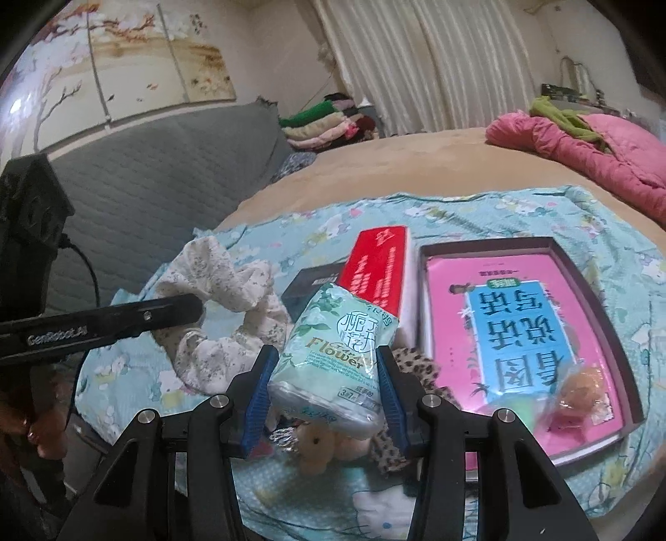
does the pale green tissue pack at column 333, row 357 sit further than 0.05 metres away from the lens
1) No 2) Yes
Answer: 2
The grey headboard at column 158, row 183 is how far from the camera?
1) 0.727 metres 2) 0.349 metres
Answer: 1
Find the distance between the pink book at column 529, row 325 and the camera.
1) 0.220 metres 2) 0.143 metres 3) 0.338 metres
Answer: 1
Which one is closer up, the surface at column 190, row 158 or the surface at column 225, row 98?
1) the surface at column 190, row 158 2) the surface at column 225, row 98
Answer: 1
